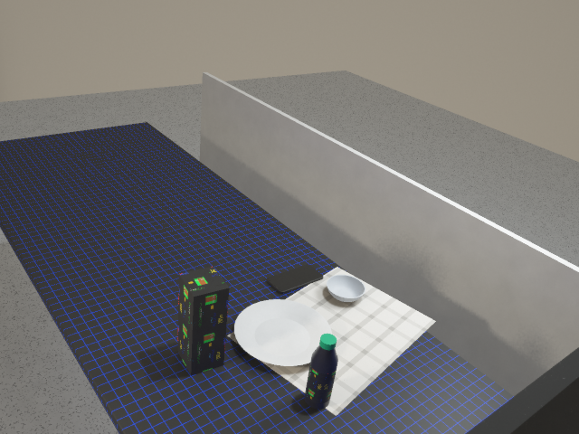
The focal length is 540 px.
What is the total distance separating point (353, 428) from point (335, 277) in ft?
1.443

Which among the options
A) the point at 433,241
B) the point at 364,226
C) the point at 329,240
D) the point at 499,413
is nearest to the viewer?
the point at 499,413

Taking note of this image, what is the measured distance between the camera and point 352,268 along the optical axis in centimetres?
184.4

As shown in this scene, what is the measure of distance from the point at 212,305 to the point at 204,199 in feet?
2.478

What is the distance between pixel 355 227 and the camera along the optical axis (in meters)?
1.783

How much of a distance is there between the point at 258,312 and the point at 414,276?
0.588 meters

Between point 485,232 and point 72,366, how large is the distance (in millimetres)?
1725

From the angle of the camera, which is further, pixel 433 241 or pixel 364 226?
pixel 364 226

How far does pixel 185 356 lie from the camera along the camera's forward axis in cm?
109.0

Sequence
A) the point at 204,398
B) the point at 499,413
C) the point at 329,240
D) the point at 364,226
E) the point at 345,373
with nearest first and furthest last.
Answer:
the point at 499,413 < the point at 204,398 < the point at 345,373 < the point at 364,226 < the point at 329,240

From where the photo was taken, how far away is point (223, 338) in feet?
3.516

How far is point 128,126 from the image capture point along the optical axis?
86.50 inches

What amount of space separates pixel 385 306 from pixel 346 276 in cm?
12.4

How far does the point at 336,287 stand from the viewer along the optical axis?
1.378 m

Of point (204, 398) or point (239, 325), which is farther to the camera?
point (239, 325)

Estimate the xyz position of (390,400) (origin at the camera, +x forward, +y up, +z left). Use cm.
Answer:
(108.0, -36.4, -20.0)

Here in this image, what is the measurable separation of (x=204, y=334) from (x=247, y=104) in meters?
1.264

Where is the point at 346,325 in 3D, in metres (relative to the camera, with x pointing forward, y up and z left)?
(1.263, -0.251, -0.131)

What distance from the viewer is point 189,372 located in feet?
3.548

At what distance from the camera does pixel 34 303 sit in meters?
2.545

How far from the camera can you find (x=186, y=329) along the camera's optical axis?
1049mm

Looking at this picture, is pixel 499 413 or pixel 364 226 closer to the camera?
pixel 499 413

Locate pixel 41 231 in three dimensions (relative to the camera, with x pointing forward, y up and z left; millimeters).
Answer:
(1462, -40, 668)
